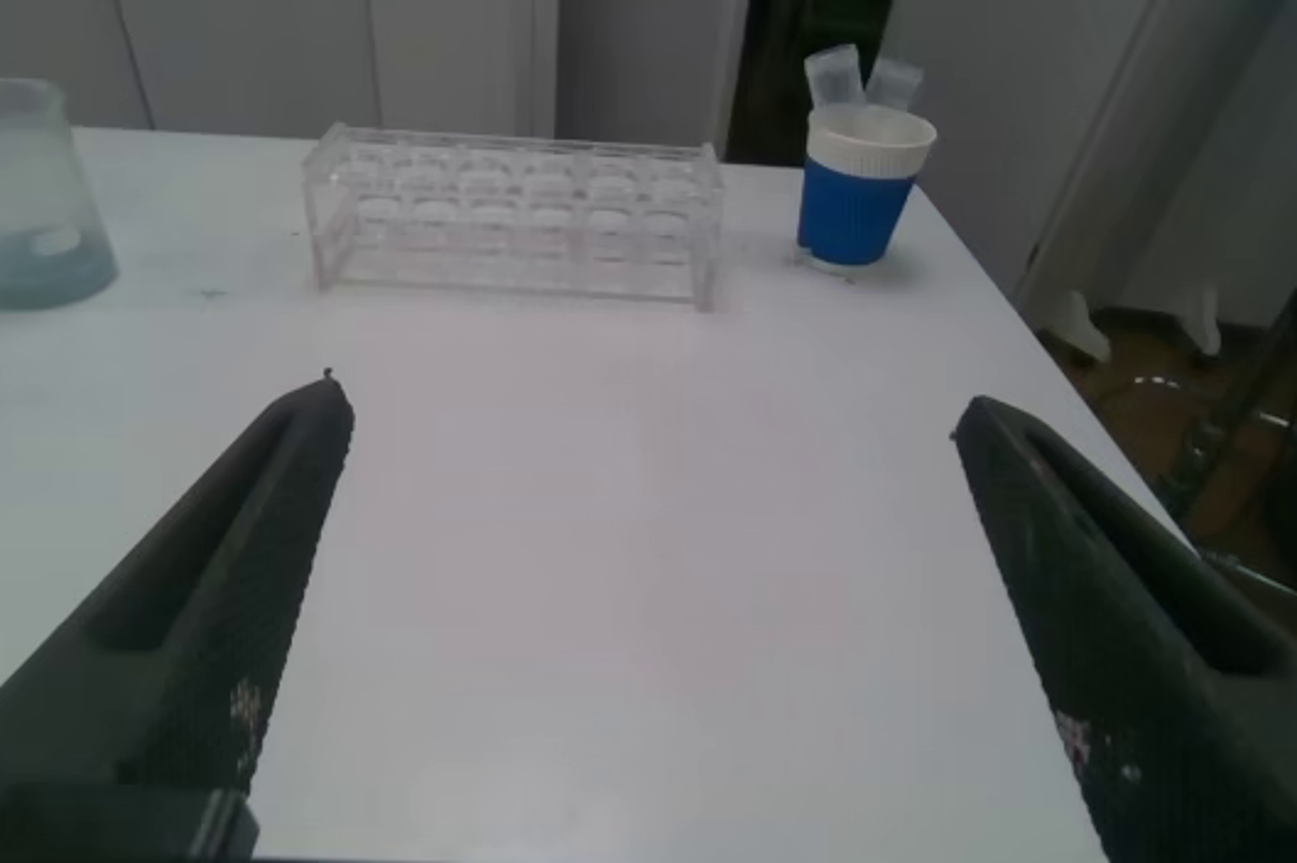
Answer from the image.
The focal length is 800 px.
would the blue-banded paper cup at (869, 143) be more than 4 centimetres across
yes
